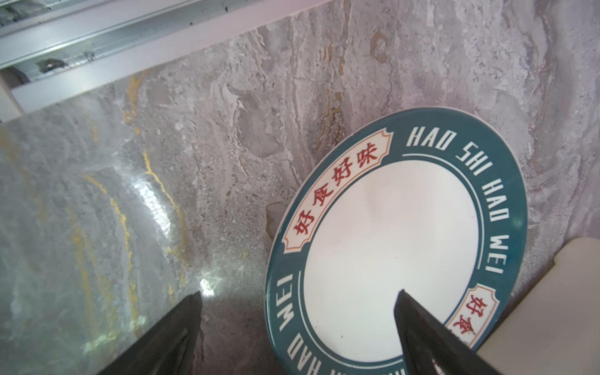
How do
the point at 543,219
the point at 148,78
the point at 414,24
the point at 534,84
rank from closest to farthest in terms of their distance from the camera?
the point at 148,78 → the point at 414,24 → the point at 534,84 → the point at 543,219

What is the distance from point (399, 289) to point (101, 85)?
19.3cm

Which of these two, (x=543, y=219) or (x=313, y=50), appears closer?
(x=313, y=50)

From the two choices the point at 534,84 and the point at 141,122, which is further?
the point at 534,84

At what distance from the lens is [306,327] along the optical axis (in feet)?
0.403

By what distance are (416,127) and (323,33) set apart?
0.217 feet

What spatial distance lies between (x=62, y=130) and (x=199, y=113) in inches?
2.14

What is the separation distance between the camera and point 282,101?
0.351ft

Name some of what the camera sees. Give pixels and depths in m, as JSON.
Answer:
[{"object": "lettered teal-rimmed plate", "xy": [389, 247], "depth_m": 0.134}]

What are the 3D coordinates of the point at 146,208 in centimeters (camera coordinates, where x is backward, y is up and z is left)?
(-10.0, -1.1, 7.2)

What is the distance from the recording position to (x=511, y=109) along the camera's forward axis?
14.7 centimetres

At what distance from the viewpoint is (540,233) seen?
18.1 centimetres

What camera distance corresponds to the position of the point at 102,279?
0.101 m

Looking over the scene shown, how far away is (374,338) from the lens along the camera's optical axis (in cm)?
14.4

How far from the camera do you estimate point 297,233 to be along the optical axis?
10.6 centimetres

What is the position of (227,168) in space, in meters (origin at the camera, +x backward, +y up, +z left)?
(-0.106, 0.007, 0.035)

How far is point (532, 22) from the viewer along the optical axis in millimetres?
138

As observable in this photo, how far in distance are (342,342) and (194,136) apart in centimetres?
14.5
